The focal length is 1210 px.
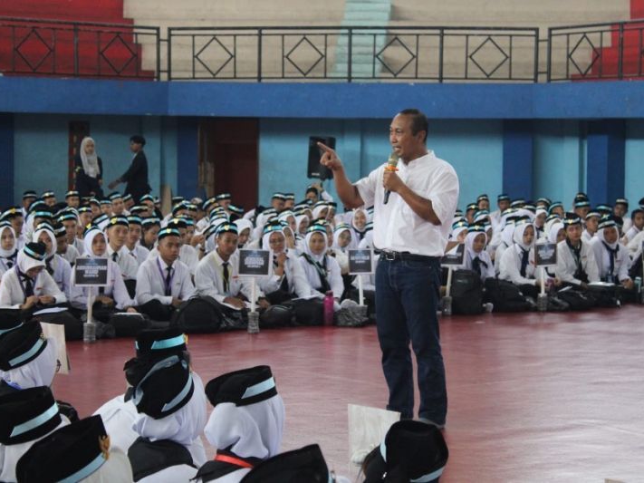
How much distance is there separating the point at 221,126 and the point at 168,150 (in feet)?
4.40

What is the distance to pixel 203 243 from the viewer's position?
49.4 feet

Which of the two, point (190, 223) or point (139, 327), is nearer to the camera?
point (139, 327)

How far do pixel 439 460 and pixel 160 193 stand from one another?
20.2 meters

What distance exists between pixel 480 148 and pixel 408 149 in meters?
16.2

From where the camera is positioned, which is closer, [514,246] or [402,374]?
[402,374]

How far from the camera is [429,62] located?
23.1m

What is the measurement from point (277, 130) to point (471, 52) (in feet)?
13.1

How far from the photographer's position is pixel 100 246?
12.1 metres

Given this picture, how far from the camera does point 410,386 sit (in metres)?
6.97

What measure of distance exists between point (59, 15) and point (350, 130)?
6.14m

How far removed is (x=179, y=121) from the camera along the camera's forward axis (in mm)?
23275

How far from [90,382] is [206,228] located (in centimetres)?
670

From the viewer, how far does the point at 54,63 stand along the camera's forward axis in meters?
21.8

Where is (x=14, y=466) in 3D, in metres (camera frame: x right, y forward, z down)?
(-1.09, 4.29, 0.80)

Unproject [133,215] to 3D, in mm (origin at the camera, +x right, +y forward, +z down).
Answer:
(-2327, 14930, -324)

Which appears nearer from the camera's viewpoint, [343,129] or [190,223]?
[190,223]

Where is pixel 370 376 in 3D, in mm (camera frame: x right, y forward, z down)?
(373, 9374, 1047)

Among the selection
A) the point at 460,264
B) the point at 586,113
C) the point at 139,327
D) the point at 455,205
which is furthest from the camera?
the point at 586,113

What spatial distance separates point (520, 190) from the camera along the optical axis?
2266 centimetres

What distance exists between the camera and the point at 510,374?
9.46 m

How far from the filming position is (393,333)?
22.7 ft

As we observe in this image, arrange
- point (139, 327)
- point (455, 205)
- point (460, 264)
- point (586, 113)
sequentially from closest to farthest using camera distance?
point (455, 205), point (139, 327), point (460, 264), point (586, 113)
